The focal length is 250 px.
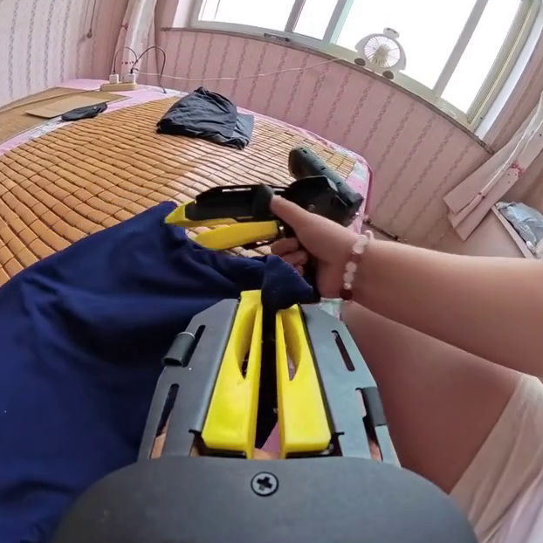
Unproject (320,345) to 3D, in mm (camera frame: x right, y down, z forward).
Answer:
(18, 27, 87)

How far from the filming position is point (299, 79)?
1303 mm

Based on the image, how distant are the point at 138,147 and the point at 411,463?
0.781 m

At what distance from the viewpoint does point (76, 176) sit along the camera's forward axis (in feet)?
1.283

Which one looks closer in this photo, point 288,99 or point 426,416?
point 426,416

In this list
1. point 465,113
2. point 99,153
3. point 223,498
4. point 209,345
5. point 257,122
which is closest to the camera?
point 223,498

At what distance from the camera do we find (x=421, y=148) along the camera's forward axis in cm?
128.4

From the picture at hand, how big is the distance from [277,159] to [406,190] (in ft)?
4.151

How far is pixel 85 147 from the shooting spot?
48.0cm

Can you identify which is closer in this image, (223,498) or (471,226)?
(223,498)

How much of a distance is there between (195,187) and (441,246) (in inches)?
68.59

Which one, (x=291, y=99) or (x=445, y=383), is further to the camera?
(x=291, y=99)

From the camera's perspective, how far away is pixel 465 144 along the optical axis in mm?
1128

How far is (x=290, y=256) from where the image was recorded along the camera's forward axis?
248 millimetres

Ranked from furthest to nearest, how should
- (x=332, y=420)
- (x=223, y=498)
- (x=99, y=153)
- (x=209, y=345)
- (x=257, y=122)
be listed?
1. (x=257, y=122)
2. (x=99, y=153)
3. (x=209, y=345)
4. (x=332, y=420)
5. (x=223, y=498)

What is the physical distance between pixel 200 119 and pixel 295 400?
82.0 cm

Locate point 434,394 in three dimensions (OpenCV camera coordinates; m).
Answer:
(0.172, 0.126, 0.203)

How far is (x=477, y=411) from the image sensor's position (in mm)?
160

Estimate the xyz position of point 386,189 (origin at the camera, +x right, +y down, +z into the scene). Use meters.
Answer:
(0.791, -0.578, 1.552)

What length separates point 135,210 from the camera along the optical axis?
36.3 cm

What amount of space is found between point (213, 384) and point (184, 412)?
0.013 m

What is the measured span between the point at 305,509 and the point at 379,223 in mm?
1907

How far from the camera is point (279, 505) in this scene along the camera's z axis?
0.037 m
